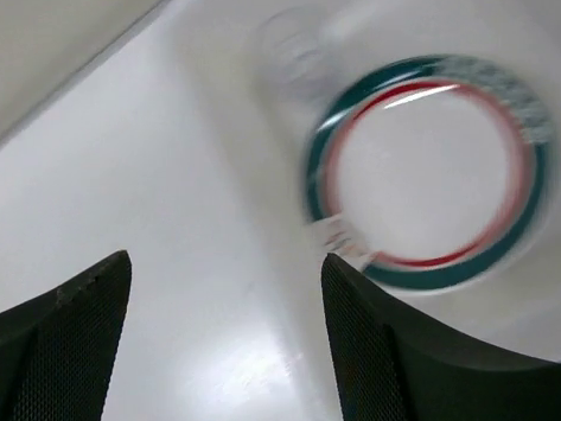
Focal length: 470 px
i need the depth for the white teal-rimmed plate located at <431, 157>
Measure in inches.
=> 15.8
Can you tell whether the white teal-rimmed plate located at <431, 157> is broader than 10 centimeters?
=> yep
